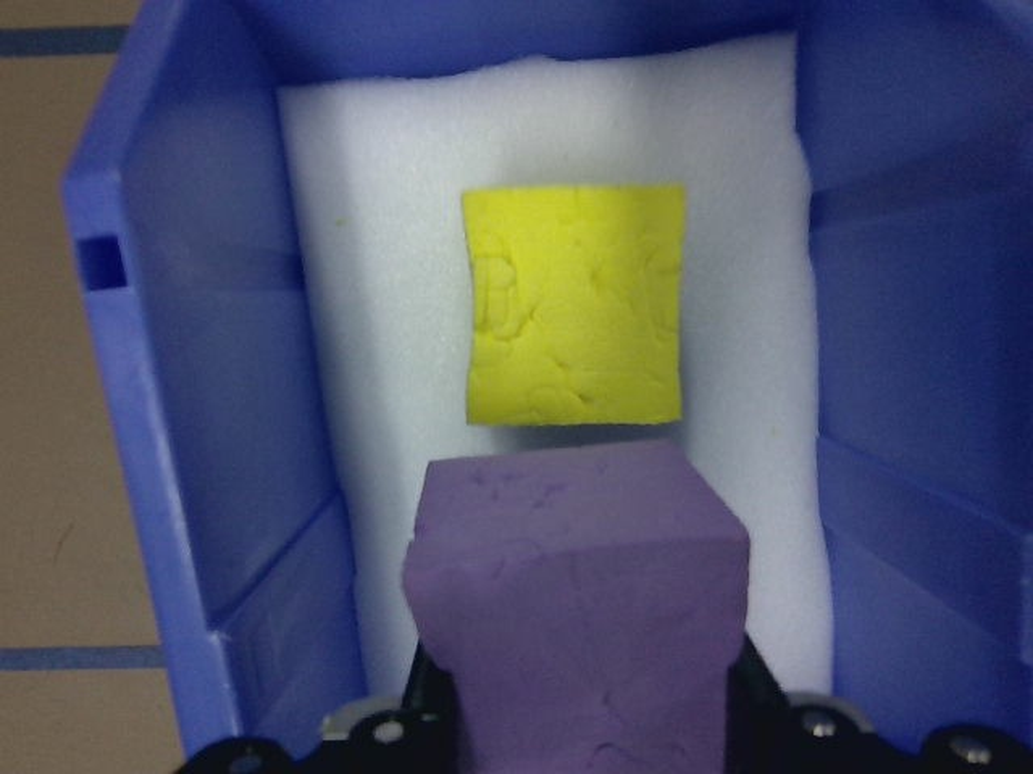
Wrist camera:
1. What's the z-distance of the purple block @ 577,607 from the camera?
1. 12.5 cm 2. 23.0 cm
1
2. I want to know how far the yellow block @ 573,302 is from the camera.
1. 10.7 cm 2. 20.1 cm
2
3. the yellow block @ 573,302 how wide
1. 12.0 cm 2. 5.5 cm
2
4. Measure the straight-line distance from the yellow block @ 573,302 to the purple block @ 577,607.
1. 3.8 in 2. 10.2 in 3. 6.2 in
1
